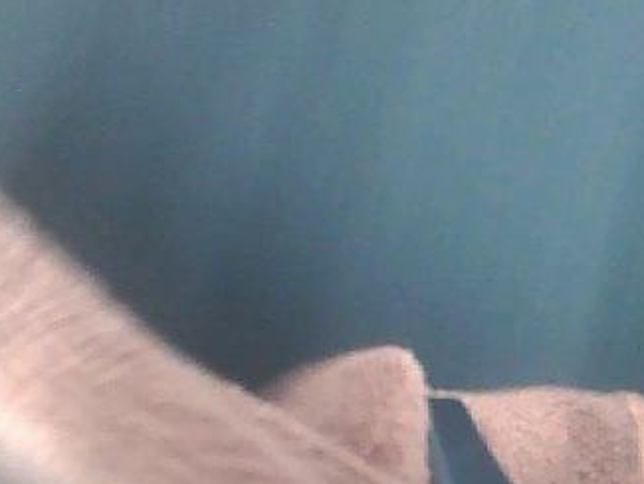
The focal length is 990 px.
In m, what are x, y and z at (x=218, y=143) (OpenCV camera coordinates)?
(-0.046, -0.044, 0.450)

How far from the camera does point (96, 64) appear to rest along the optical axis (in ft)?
1.51

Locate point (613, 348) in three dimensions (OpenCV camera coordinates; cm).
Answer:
(12.7, 4.6, 42.5)

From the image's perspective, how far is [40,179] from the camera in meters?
0.44

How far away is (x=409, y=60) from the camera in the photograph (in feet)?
1.52

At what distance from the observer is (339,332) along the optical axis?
42.5cm

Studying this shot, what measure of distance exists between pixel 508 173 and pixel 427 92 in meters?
0.05

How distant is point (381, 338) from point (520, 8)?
0.18 metres

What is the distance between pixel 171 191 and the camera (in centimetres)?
44.3

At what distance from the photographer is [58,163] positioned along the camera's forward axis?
0.45 meters

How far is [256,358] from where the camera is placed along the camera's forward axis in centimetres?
42.1

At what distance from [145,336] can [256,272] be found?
53 mm

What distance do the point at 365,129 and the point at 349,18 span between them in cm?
5.7

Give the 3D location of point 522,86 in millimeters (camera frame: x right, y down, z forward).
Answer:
(95, -74, 461)

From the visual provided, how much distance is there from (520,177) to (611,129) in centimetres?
5.1

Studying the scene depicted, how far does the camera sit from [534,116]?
0.46 meters

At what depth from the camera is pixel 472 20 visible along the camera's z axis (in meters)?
0.47

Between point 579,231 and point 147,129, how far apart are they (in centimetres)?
20.0
